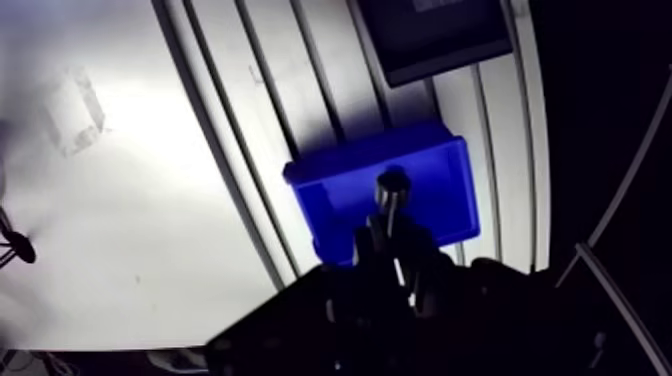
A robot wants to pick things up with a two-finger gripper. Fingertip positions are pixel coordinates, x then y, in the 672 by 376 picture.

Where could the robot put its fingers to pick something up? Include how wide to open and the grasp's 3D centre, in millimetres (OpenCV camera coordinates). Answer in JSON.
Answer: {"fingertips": [[410, 110], [411, 167]], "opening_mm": 55, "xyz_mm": [80, -46, 336]}

